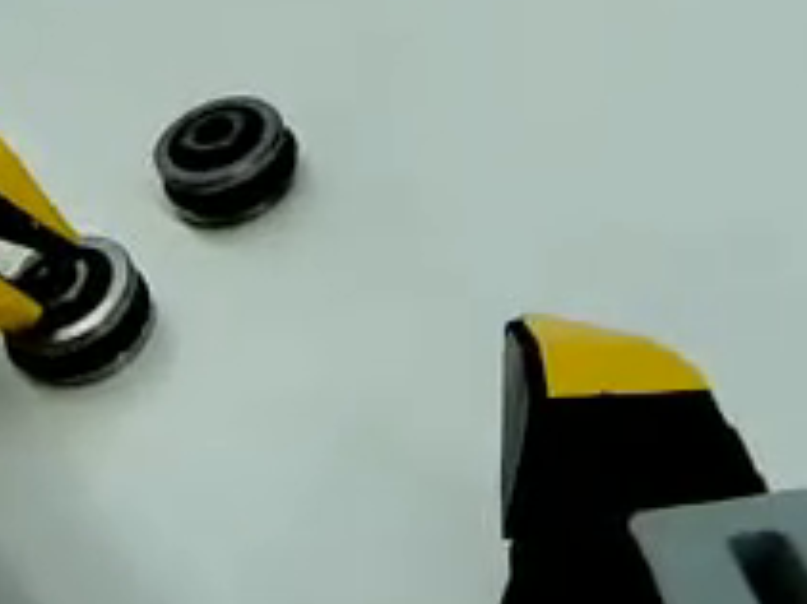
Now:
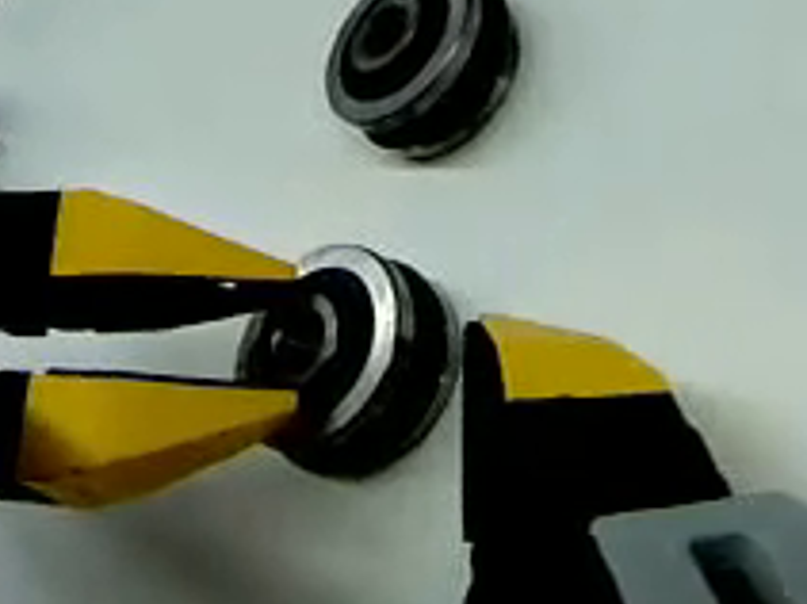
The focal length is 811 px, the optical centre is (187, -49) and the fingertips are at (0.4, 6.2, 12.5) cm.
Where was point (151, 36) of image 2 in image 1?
[58, 23]
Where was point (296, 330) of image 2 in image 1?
[57, 274]
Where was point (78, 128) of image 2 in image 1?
out of view
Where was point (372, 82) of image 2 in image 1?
[187, 156]
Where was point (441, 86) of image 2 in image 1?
[226, 184]
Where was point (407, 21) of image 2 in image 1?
[230, 132]
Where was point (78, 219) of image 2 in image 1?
out of view
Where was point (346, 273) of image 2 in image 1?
[105, 258]
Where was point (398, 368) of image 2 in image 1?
[101, 330]
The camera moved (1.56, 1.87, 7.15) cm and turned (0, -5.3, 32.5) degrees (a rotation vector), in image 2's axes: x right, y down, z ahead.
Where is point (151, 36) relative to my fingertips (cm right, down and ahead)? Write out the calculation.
Same point in image 1: (58, 23)
Lens distortion: small
Without the rotation = (58, 23) rotated by (0, 5.3, -32.5) degrees = (188, 59)
Parallax in x = 188 - 151 = 37 px
Pixels from centre = 188 - 187 = 1 px
Depth = (focal length * move right - pixels from centre * move ahead) / parallax = (811 * 1.56 - 1 * 7.15) / 37 = (1265.16 - 7.15) / 37 = 1258.01 / 37 = 34.0 cm
Right of the camera = (x - centre x) * depth / focal length = (151 - 187) * 34.0 / 811 = -1.5 cm
Down from the camera = (y - centre y) * depth / focal length = (36 - (-49)) * 34.0 / 811 = 3.6 cm
From the fingertips = (right, down, depth) - fingertips = (-1.5, 3.6, 34.0) - (0.4, 6.2, 12.5) = (-1.9, -2.6, 21.5) cm
Would the fingertips close on that exact spot? no
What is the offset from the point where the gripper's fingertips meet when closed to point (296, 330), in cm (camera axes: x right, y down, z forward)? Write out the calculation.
Same point in image 1: (57, 274)
Lens distortion: noticeable, but triangulation still works here
Without the rotation = (57, 274) rotated by (0, 5.3, -32.5) degrees = (322, 273)
Parallax in y = 273 - 330 = -57 px
Pixels from centre = 273 - (-49) = 322 px
Depth = (focal length * move down - pixels from centre * move ahead) / parallax = (811 * 1.87 - 322 * 7.15) / (-57) = (1516.57 - 2302.3) / (-57) = -785.73 / (-57) = 13.8 cm
Right of the camera ≈ 2.0 cm
Down from the camera ≈ 7.1 cm
From the fingertips = (right, down, depth) - fingertips = (2.0, 7.1, 13.8) - (0.4, 6.2, 12.5) = (1.6, 0.9, 1.3) cm
Would the fingertips close on that exact spot? maybe
